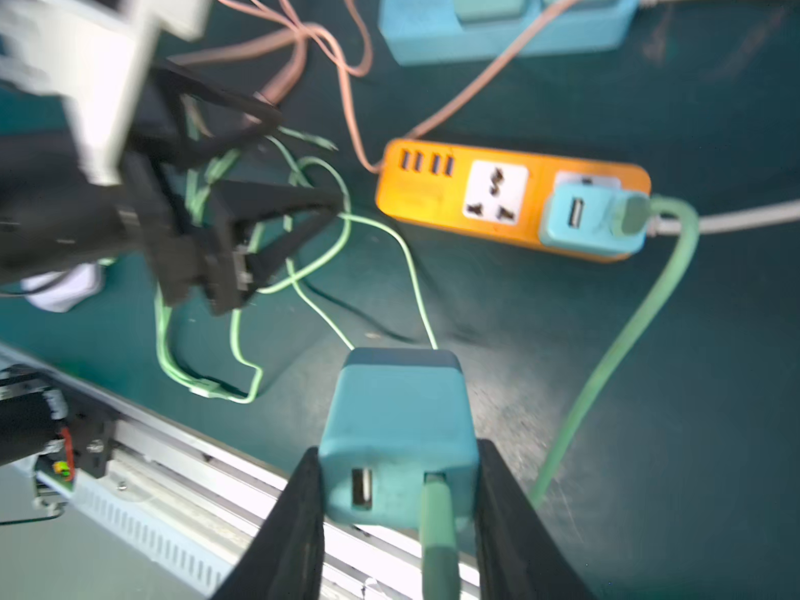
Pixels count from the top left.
> Euclidean distance, fingertips → the teal charger block seen at (396, 411)?
1.7cm.
> Alignment to the orange power strip seen at (428, 187), two components please: lateral and vertical.
2.5cm right, then 3.5cm up.
> Suppose you drive the end effector forward by 20cm. Would you still come up short of the orange power strip seen at (428, 187)? Write 1 for yes and 0 for no.
0
